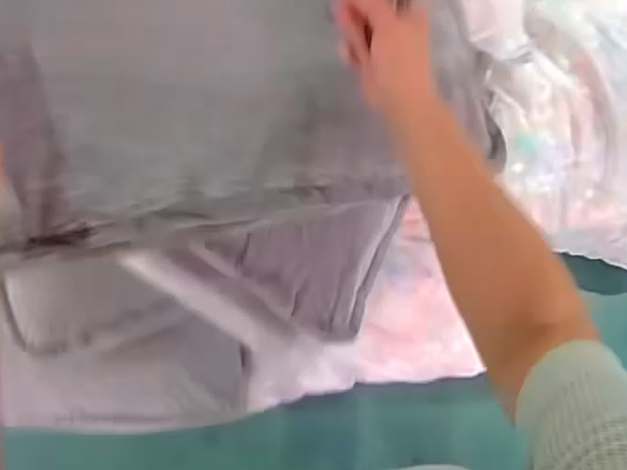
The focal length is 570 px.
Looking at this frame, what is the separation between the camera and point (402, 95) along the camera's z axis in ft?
1.367

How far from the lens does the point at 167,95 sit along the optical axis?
19.00 inches

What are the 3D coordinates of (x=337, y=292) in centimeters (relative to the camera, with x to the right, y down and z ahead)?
(4.0, 9.4, 92.4)

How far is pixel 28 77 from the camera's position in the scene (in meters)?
0.435

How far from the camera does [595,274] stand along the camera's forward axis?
5.660ft

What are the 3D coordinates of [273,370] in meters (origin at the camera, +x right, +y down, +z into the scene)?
(-0.100, 0.359, 1.477)

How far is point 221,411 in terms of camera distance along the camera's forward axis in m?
1.254

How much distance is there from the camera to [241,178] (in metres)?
0.574

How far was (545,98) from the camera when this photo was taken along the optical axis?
4.613 feet

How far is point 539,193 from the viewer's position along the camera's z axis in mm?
1462

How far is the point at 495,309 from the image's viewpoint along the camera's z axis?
388mm

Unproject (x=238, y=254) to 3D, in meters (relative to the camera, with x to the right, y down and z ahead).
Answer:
(-0.114, 0.029, 0.866)

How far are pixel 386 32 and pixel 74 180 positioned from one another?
0.312 m
